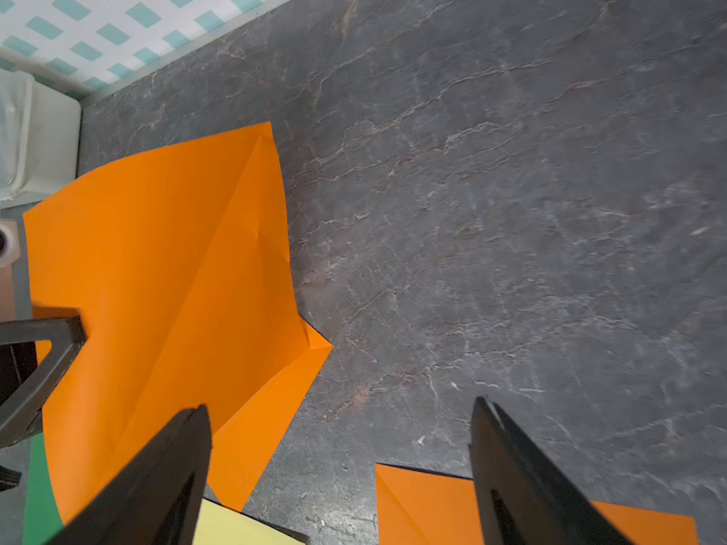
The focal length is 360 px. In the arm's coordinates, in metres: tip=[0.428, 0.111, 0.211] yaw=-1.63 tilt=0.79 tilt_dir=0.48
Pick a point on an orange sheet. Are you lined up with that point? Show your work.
Orange sheet: at (156, 244)
Going straight down, the gripper lands at: (456, 356)
Offset right in the picture ≈ -0.135 m
Offset up in the picture ≈ 0.063 m
Picture right, in the arm's axes = (cos(yaw), sin(yaw)) = (cos(-1.63), sin(-1.63)) = (-0.059, -0.998)
Picture up, in the arm's axes = (-sin(yaw), cos(yaw)) = (0.998, -0.059)
Move = offset right × picture right + offset up × picture up = -0.135 × (-0.059, -0.998) + 0.063 × (0.998, -0.059) = (0.071, 0.131) m
Target = tip + move = (0.428, 0.111) + (0.071, 0.131) = (0.499, 0.242) m
Distance to move = √(0.071² + 0.131²) = 0.149 m
Lined up (within 0.02 m)? 0.149 ≥ 0.02, so no
